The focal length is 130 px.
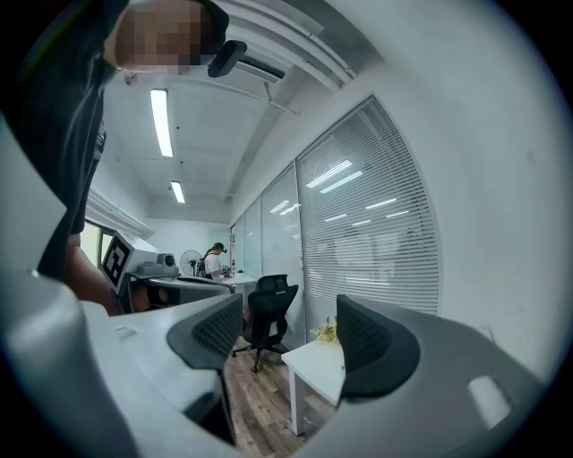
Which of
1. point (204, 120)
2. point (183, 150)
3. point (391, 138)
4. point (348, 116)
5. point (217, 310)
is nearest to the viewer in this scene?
point (217, 310)

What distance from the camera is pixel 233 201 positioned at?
17.413 ft

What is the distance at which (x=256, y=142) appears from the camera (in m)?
2.76

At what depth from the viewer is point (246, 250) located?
326.9 cm

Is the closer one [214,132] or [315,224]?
[315,224]

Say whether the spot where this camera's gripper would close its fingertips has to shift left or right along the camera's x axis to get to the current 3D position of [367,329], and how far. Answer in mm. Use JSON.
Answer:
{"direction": "right", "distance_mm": 47}

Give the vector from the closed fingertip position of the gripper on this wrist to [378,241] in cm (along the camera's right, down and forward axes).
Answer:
(60.0, 3.2, 68.1)

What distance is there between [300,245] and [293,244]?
0.463ft

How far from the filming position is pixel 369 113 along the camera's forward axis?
0.80 m

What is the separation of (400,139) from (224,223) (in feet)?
19.33

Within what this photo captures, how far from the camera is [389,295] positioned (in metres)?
0.68

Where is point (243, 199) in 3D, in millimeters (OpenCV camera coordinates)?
(-1291, -853, 3827)

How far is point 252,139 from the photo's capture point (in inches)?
103.76

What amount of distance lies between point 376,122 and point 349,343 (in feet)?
4.25

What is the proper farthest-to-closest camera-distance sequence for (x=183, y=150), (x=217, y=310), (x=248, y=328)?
1. (x=183, y=150)
2. (x=248, y=328)
3. (x=217, y=310)

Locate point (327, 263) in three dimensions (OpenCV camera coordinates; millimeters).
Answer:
(348, 300, 1137)

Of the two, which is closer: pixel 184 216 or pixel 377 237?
pixel 377 237

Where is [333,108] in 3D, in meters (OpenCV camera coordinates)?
(0.481, -1.251, 1.097)

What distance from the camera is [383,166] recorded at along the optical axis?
761 mm

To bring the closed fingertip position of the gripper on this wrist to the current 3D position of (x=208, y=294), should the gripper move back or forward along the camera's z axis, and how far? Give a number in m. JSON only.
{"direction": "forward", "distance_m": 0.025}

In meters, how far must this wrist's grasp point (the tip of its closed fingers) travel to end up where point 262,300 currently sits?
1.15

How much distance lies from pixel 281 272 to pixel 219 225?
4.57 meters

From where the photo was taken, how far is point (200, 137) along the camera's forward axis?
2.29m

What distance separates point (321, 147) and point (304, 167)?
307mm

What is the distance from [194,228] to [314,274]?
533.9 centimetres

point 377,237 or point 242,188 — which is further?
point 242,188

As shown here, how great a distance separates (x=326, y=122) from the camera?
118.4 centimetres
